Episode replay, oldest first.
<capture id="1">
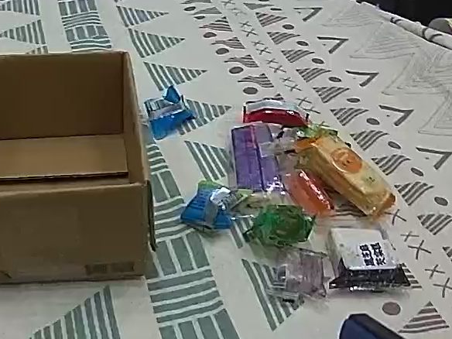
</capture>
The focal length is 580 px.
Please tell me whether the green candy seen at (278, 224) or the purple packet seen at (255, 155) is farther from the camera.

The purple packet.

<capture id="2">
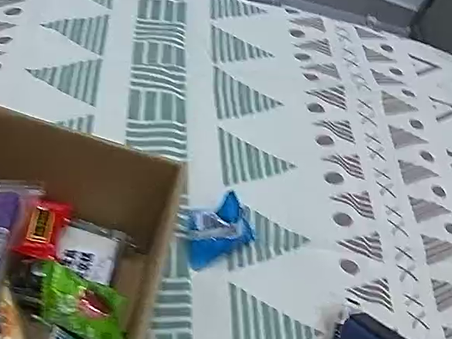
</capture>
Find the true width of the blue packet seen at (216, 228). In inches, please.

1.5 inches.

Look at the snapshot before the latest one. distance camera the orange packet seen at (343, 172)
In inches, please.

20.1 inches.

